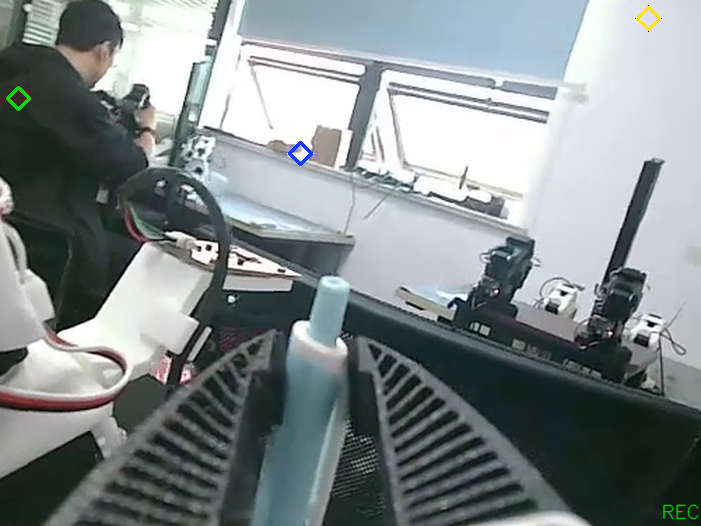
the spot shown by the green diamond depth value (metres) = 1.64
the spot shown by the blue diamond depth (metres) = 2.91
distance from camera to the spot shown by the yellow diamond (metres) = 2.11
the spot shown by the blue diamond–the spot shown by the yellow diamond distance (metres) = 1.50
